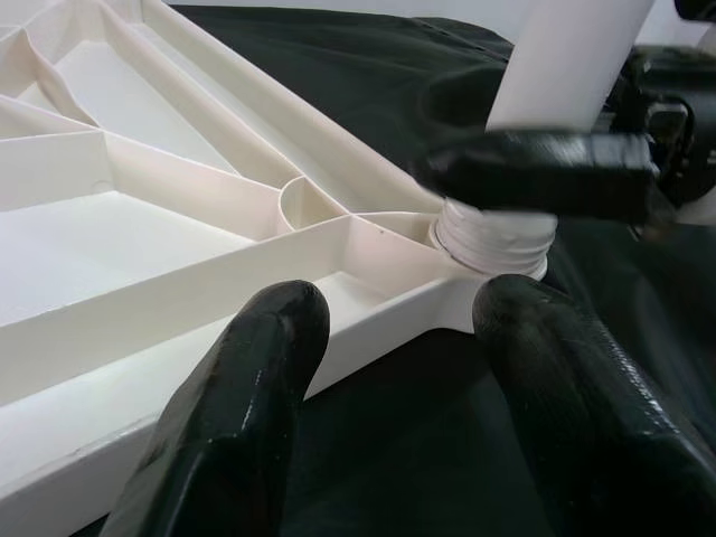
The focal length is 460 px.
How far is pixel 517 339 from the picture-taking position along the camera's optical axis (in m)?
0.08

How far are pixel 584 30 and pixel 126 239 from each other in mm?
137

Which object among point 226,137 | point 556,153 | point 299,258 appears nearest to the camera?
point 556,153

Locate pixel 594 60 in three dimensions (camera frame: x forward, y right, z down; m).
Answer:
(0.093, 0.048, -0.043)

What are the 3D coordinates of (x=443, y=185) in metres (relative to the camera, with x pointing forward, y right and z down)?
(0.102, 0.019, -0.018)

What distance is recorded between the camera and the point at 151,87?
0.755 ft

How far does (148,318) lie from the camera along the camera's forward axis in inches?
4.25

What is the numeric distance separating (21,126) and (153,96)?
0.262 feet

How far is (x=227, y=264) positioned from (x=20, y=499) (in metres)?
0.06

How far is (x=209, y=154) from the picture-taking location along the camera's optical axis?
19.1cm

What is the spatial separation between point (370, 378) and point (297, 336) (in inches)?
2.18

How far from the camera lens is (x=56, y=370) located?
0.10 metres

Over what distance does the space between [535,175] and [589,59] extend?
0.03 metres

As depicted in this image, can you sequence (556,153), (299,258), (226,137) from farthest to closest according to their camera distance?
1. (226,137)
2. (299,258)
3. (556,153)

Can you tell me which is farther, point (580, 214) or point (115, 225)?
point (115, 225)

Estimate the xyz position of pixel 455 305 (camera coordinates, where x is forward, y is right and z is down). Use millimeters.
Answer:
(131, 27, 11)

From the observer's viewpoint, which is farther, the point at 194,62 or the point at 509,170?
the point at 194,62

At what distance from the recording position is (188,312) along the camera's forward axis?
115mm

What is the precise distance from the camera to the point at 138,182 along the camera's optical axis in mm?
156

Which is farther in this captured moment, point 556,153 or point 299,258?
point 299,258

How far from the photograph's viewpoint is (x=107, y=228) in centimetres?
14.6

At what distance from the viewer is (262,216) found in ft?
0.48

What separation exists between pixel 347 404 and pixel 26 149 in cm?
12.3
